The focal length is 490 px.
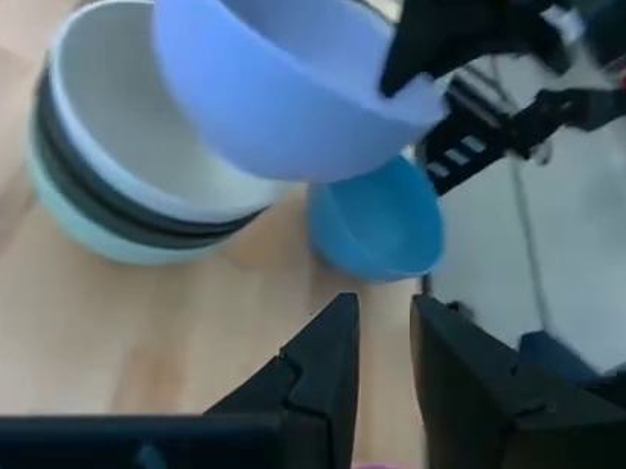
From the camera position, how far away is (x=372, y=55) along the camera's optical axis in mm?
291

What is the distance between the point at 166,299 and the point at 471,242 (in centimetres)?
204.7

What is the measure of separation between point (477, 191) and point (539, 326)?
2.380ft

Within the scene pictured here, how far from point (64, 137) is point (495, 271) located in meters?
2.227

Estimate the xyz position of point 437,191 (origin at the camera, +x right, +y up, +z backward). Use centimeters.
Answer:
(23.3, 8.1, -90.6)

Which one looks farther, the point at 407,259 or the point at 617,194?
the point at 617,194

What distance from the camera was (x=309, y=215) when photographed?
44.0cm

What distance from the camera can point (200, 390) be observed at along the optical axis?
0.349 metres

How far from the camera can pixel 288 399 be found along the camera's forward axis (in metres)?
0.062

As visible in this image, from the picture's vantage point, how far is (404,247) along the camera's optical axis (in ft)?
1.620

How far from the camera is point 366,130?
0.201 metres

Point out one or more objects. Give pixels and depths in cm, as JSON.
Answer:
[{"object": "lavender bowl", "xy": [276, 63], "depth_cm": 17.7}]

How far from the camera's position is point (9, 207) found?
33.0cm

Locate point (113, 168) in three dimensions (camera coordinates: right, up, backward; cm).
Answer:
(-9.9, 3.3, -24.9)

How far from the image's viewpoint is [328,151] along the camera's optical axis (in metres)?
0.210

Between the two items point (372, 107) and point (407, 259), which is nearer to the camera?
point (372, 107)

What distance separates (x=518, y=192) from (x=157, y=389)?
2.744 m

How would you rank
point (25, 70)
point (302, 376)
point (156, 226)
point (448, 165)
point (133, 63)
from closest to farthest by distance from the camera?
point (302, 376) < point (156, 226) < point (133, 63) < point (25, 70) < point (448, 165)
